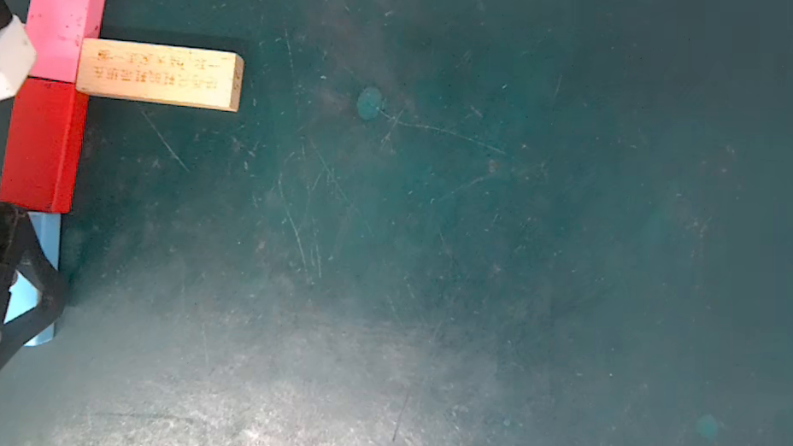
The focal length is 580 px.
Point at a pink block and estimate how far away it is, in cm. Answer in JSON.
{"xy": [67, 12], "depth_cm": 28.2}
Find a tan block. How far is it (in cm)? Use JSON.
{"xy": [161, 78], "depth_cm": 27.8}
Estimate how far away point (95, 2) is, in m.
0.29
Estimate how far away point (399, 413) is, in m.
0.28
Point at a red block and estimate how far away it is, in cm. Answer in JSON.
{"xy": [45, 146], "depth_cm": 27.9}
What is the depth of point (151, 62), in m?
0.28
